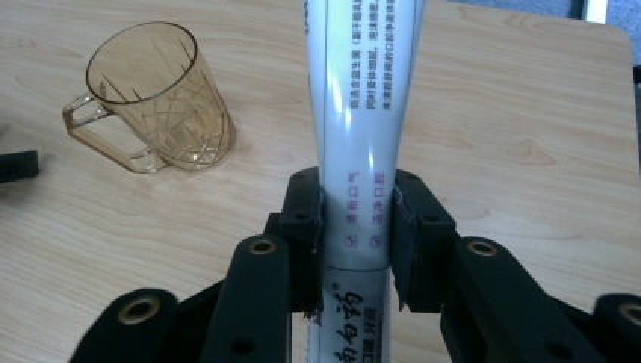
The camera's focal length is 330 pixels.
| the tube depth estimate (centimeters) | 8.1 |
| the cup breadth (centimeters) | 10.5 |
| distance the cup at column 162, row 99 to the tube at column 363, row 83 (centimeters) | 17.5 |
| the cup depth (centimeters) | 21.2 |
